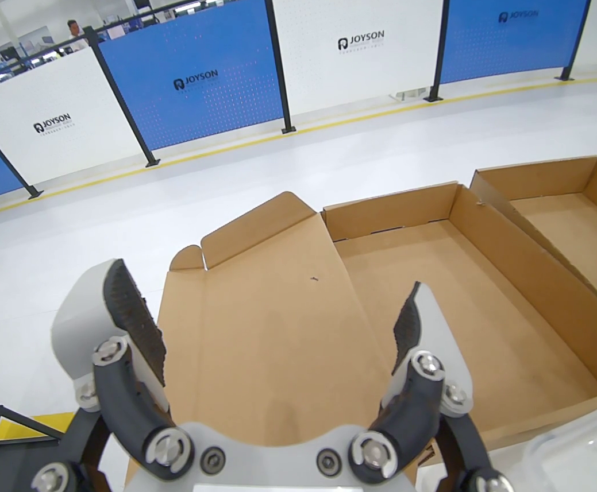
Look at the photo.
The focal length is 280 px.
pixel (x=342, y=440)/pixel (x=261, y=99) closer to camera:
pixel (x=342, y=440)
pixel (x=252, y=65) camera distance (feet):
8.1
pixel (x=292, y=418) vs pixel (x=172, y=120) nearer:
pixel (x=292, y=418)
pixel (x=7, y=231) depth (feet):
6.7
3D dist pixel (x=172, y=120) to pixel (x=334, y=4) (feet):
5.5
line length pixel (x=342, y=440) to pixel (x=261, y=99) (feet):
9.8
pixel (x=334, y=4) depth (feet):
7.5
